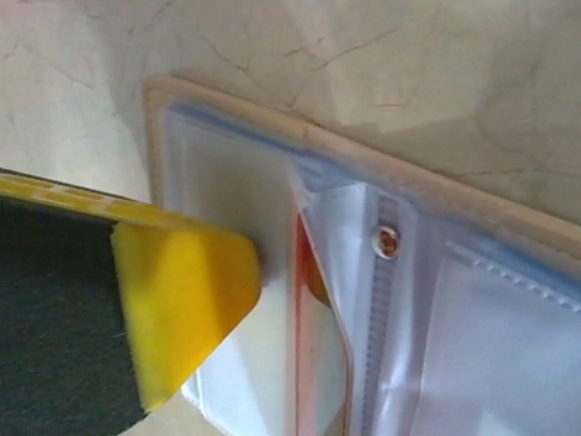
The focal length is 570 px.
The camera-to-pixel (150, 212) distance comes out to 12.2 cm.
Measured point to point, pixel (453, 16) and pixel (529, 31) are 1.2 cm apart.
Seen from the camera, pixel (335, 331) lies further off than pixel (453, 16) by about 2.6 cm.
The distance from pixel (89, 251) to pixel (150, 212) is 2.9 cm.
